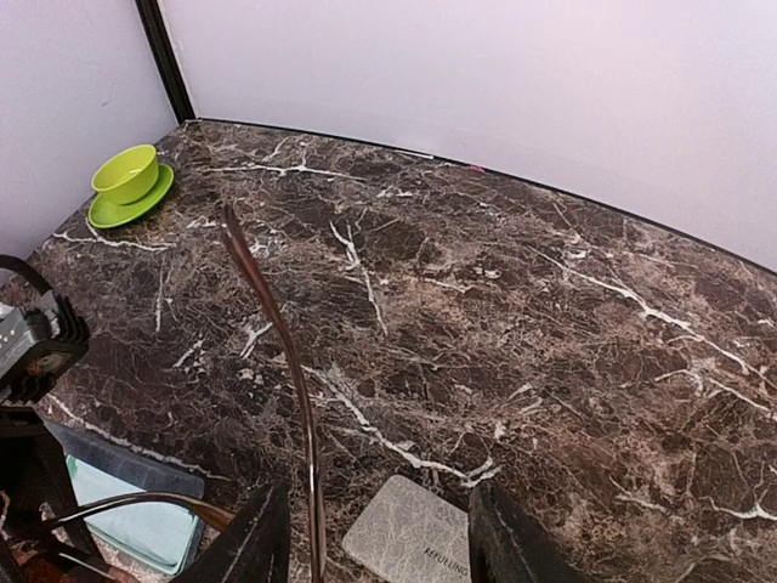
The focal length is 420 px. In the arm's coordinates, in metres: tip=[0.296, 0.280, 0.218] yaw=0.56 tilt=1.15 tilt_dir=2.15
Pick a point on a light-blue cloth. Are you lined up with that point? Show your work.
Light-blue cloth: at (152, 531)
Going straight down, the gripper lands at: (395, 554)
Error right in the image: about -0.195 m
Error up in the image: about 0.003 m
Image right, in the arm's axes = (cos(yaw), sin(yaw)) = (cos(0.56), sin(0.56)) = (0.847, 0.531)
Image up, in the arm's axes = (-sin(yaw), cos(yaw)) = (-0.531, 0.847)
Move = error right * image right + error up * image up = -0.195 * (0.847, 0.531) + 0.003 * (-0.531, 0.847) = (-0.167, -0.101) m
New position = tip + move = (0.296, 0.280) + (-0.167, -0.101) = (0.129, 0.179) m
Length of the move = sqrt((-0.167)^2 + (-0.101)^2) = 0.195 m
Lined up (within 0.02 m)? 0.195 >= 0.02, so no
